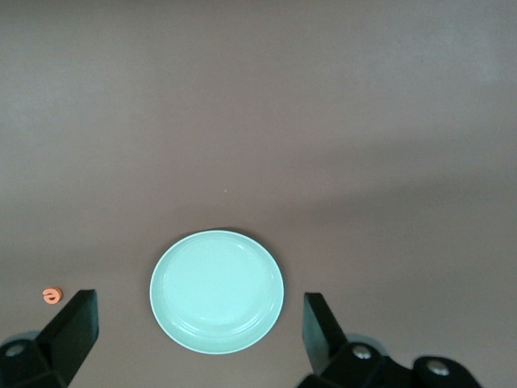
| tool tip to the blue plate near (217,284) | 395mm |
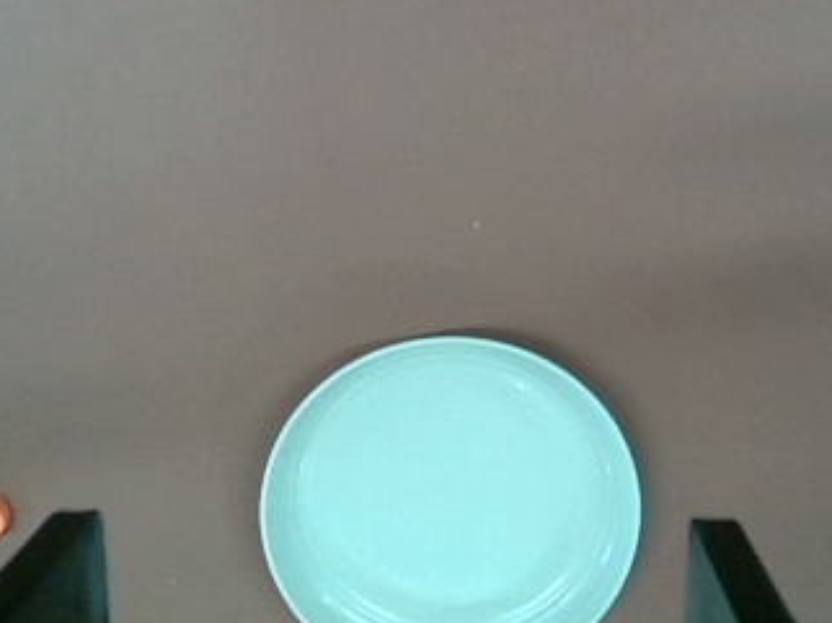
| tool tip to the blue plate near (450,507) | 397mm |
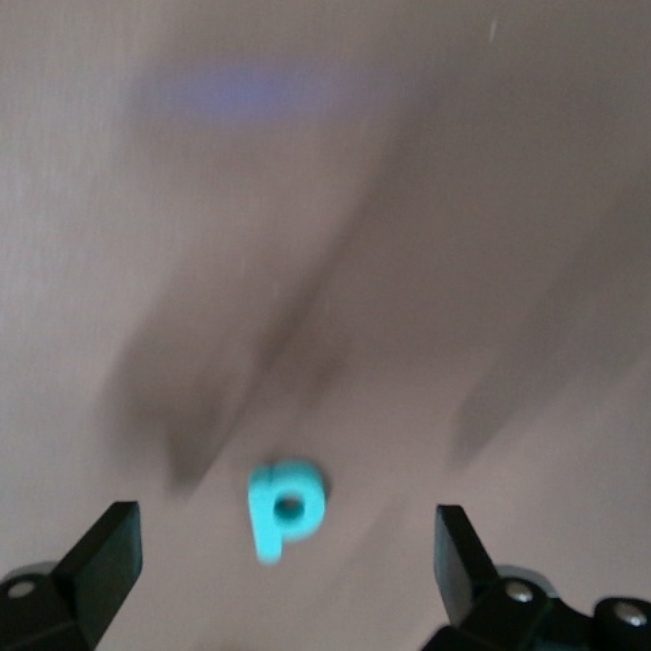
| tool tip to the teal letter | 11mm |
